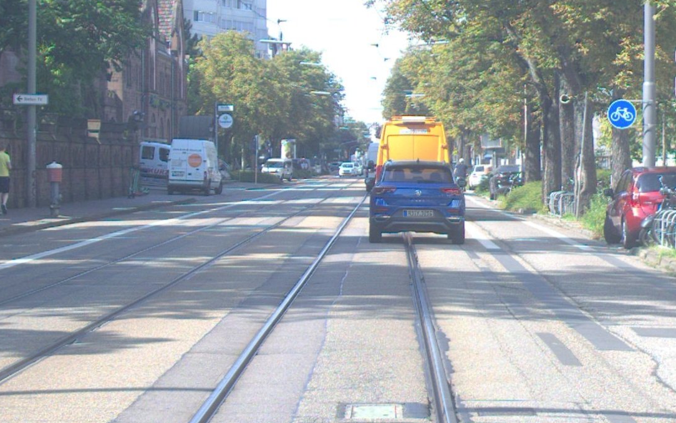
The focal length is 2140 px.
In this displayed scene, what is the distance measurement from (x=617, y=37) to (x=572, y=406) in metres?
33.8

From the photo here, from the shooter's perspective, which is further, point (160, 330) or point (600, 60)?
point (600, 60)

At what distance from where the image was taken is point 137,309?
2216cm

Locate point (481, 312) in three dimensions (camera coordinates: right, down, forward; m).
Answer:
(1.47, 1.03, 21.85)

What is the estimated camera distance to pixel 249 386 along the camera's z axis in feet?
49.2

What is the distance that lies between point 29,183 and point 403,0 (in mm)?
26638

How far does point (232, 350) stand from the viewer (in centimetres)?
1738

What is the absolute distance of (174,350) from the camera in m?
17.2

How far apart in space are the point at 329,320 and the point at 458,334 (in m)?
1.81

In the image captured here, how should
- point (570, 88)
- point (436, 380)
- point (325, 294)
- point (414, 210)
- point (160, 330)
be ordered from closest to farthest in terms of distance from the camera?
point (436, 380)
point (160, 330)
point (325, 294)
point (414, 210)
point (570, 88)

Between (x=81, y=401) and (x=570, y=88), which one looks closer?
(x=81, y=401)

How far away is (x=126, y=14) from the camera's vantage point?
67835mm

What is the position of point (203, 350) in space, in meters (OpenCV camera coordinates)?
(-1.08, 1.12, 17.28)

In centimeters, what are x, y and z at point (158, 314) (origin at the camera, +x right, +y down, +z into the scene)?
(-177, 101, 2108)

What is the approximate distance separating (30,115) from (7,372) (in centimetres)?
4620

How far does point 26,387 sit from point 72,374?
0.92 m

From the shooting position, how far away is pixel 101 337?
1863 centimetres

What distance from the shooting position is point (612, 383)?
15.2 meters

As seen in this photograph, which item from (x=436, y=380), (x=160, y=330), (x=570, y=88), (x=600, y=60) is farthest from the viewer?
(x=570, y=88)

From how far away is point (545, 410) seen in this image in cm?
1317

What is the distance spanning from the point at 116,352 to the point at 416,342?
268 cm

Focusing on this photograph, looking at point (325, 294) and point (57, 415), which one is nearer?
point (57, 415)

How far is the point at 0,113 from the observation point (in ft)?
189
